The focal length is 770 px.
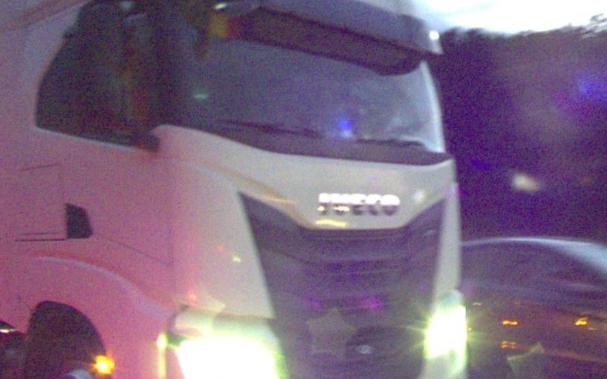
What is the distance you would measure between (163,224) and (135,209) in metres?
0.26

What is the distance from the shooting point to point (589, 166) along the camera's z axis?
135 feet

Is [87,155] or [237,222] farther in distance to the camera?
[237,222]

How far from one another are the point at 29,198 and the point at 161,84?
162 centimetres

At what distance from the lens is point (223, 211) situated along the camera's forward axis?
656 cm

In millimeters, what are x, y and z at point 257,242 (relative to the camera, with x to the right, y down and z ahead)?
(-386, 448, 6748)

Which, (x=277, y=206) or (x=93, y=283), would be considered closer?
(x=93, y=283)

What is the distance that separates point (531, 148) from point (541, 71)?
15.1ft

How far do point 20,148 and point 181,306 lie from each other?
5.40ft

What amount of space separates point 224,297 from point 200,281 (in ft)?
0.84

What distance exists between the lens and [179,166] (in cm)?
631

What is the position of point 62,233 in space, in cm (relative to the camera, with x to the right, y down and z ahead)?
(-170, 32, 572)

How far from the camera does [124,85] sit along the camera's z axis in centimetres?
680

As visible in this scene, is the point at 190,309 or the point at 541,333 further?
the point at 541,333

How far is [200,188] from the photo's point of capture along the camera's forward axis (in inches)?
252

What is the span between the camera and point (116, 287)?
5935mm

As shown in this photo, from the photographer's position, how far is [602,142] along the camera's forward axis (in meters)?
38.8

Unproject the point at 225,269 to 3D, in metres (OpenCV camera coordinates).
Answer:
(-0.64, 0.66, 6.57)

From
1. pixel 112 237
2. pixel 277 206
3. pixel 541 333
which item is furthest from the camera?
pixel 541 333

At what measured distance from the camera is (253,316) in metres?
6.71

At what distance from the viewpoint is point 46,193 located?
570 cm

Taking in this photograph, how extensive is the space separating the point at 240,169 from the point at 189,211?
0.62 meters

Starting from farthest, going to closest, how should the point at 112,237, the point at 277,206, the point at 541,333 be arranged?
1. the point at 541,333
2. the point at 277,206
3. the point at 112,237
